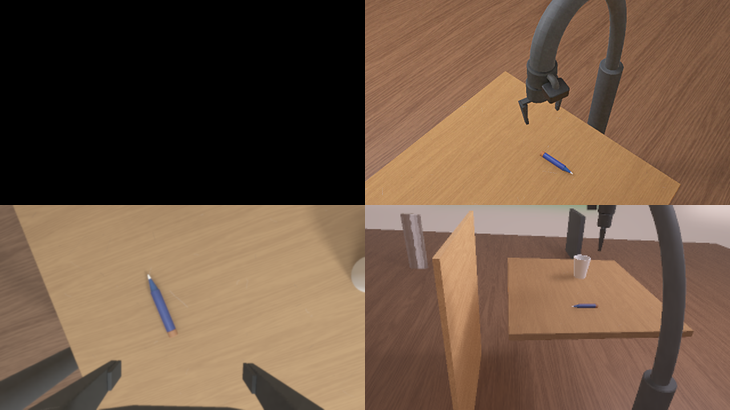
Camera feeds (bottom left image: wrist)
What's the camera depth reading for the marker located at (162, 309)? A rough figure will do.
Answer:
~37 cm
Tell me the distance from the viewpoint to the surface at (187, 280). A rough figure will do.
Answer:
~38 cm
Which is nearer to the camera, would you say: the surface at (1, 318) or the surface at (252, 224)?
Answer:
the surface at (252, 224)
